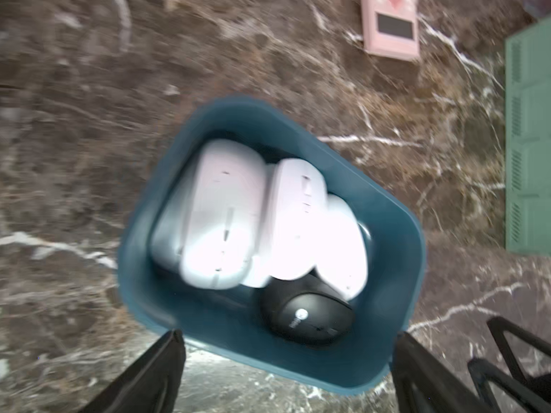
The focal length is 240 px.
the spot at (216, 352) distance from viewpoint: 0.165 meters.
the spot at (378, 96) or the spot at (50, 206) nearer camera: The spot at (50, 206).
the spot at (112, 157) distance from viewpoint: 0.203 meters.
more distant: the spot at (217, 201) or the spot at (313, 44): The spot at (313, 44).
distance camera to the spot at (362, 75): 0.284 meters.
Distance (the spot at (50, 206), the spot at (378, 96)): 0.340 meters.
